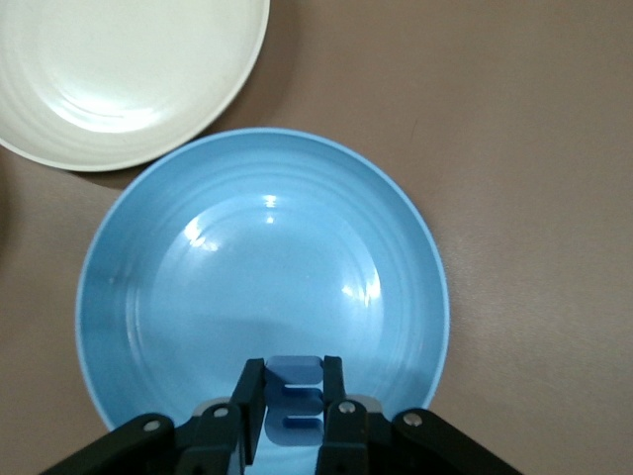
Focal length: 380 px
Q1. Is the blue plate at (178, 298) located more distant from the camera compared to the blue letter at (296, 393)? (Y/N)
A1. Y.

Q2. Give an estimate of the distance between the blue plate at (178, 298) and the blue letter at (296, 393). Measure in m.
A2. 0.112 m.

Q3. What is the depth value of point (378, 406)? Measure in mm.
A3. 132 mm.

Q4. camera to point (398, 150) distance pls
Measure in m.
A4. 0.234 m.

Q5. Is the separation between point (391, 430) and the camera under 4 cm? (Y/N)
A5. N.

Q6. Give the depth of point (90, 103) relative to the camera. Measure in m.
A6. 0.240 m.

